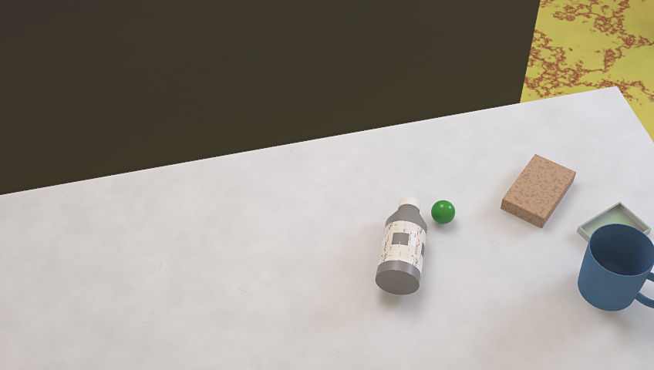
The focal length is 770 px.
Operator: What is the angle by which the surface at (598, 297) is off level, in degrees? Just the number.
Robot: 87
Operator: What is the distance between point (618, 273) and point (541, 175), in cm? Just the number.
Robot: 17.4
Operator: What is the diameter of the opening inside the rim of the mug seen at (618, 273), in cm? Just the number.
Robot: 7.6
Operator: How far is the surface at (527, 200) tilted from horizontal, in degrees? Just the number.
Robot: 0
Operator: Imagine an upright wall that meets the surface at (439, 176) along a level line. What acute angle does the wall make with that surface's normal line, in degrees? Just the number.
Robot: 0
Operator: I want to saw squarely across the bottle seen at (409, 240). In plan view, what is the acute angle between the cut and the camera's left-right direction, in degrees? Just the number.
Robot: 14
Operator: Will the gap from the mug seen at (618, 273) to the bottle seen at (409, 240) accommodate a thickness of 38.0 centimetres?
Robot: No
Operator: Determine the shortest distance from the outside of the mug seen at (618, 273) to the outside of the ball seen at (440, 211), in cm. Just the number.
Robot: 17.7
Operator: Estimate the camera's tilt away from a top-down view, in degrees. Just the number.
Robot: 40
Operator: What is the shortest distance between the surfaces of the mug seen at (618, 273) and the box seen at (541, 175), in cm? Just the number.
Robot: 7.8
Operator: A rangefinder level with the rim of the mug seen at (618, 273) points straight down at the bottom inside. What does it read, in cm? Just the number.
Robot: 7.9
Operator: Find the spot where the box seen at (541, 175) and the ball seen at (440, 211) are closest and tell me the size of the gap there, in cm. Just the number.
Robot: 6.8
